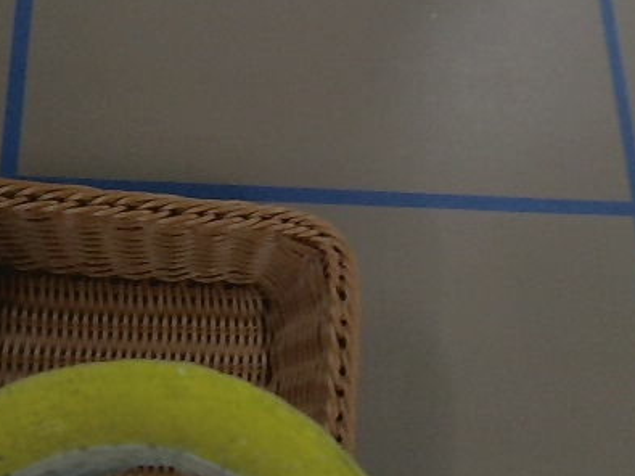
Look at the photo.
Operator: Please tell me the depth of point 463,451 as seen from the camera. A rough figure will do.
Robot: 46 centimetres, roughly.
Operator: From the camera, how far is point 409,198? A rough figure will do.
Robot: 49 centimetres, roughly.
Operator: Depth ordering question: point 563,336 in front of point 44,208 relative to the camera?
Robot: no
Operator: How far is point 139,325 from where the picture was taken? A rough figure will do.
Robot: Approximately 42 centimetres.
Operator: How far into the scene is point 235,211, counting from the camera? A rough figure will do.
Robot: Around 38 centimetres.
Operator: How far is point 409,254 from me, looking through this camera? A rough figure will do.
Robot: Point 409,254 sits about 48 centimetres away.
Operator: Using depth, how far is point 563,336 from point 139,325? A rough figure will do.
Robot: I get 27 centimetres.
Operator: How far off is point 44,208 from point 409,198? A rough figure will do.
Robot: It comes to 23 centimetres.
